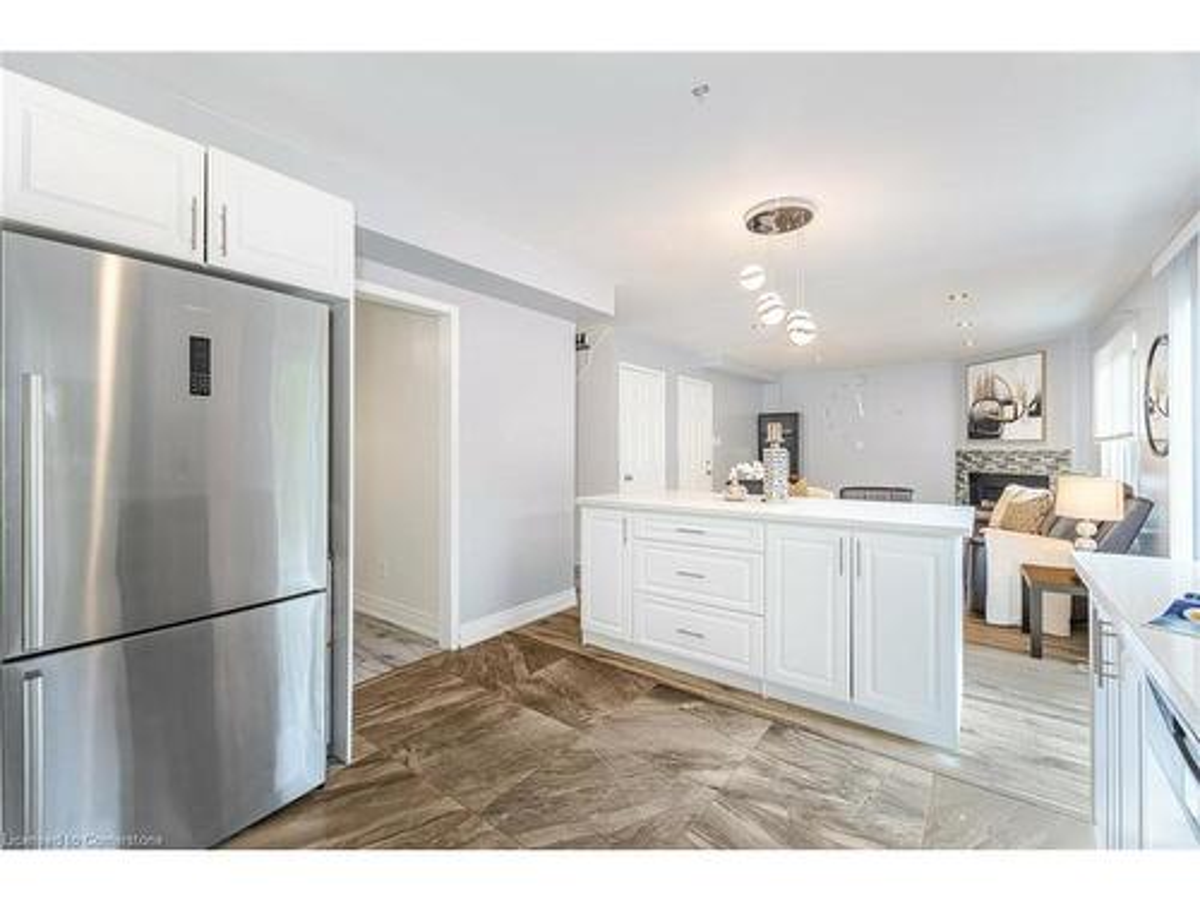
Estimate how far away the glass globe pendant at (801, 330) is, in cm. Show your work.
Edges: (801, 309), (801, 347)
Actual size ≈ 19.5 cm
Apparent size = 347 − 309 = 38 px
Focal length ≈ 510 px
Distance = focal length × actual size / apparent size = 510 × 19.5 / 38 = 261.7 cm
